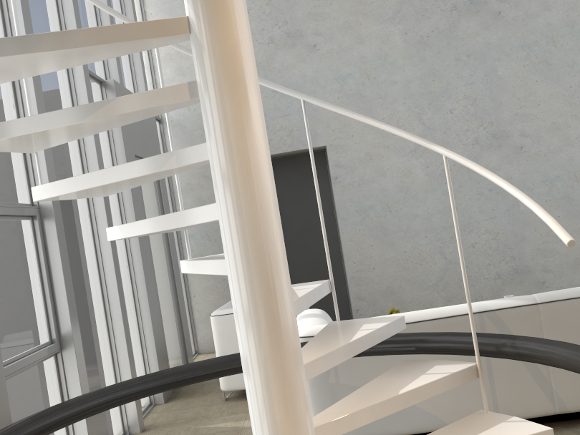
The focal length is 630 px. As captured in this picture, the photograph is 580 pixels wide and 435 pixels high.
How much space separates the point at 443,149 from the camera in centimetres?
263

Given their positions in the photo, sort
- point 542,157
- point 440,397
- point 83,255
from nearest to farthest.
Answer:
1. point 440,397
2. point 83,255
3. point 542,157

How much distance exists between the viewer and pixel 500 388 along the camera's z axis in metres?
3.36

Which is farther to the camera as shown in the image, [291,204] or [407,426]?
[291,204]

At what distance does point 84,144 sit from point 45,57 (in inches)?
99.3

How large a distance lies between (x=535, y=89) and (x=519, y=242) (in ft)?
5.55

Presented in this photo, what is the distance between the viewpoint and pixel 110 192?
2.67 m

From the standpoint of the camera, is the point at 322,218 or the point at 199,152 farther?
the point at 322,218

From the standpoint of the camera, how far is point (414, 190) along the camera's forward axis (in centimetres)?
709

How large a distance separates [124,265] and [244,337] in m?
3.27

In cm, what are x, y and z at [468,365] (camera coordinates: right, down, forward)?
(73, 61, 262)

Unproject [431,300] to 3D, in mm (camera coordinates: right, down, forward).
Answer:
(1562, 923, 7080)

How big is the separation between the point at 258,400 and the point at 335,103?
5503 millimetres

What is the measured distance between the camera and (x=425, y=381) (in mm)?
2487

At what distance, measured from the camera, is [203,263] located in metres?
2.58

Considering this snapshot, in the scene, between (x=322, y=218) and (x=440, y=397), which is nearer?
(x=322, y=218)

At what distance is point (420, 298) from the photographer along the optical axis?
23.2 ft

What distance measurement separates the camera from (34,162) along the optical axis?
139 inches

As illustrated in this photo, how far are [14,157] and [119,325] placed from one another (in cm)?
152

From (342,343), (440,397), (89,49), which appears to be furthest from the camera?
(440,397)

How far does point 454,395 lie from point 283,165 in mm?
4509

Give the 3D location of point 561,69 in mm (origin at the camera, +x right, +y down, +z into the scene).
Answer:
(2951, -1611, 7048)

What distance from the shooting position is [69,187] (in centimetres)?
242
